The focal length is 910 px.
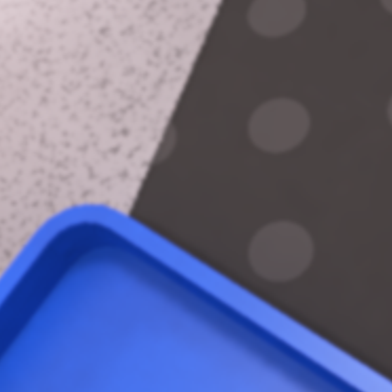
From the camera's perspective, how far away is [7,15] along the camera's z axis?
0.42 meters

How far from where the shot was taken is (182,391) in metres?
0.32

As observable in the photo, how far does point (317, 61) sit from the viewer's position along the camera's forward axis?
0.37 m

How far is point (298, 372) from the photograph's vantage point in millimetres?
314

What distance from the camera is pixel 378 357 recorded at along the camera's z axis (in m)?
0.31

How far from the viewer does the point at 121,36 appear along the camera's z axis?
1.309 ft
